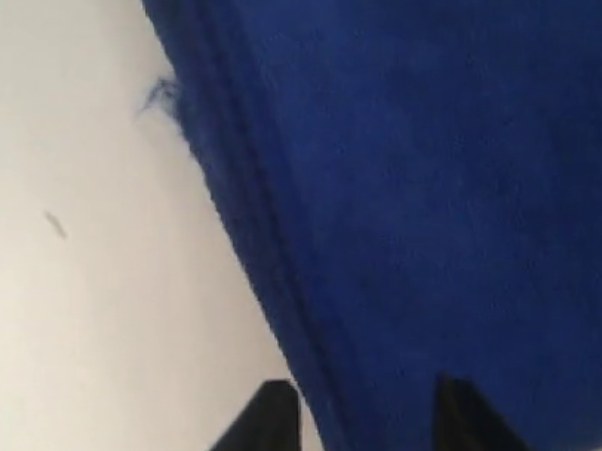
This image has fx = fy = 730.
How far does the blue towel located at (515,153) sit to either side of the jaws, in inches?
1.3 in to the right.

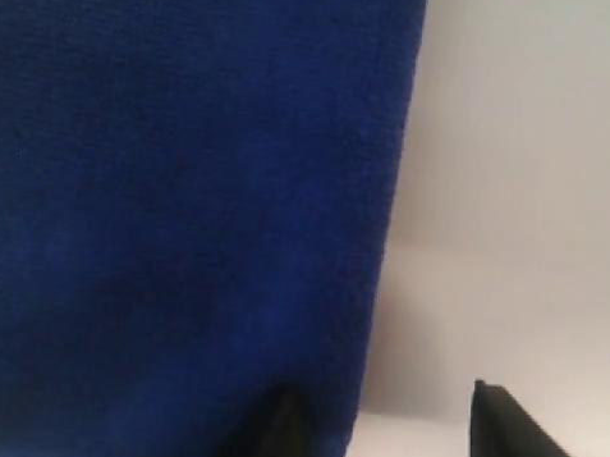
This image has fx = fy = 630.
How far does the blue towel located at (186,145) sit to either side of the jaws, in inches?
1.4 in to the left.

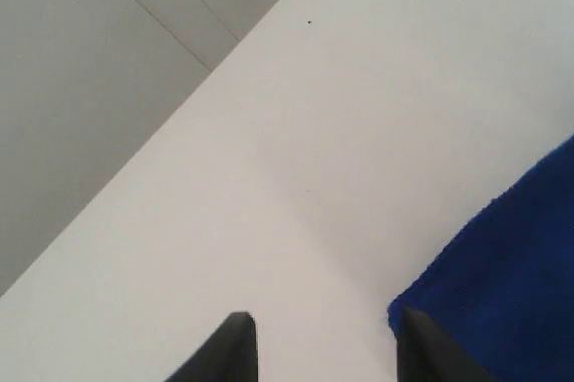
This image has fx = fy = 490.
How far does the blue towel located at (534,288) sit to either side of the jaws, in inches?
3.0 in to the right.

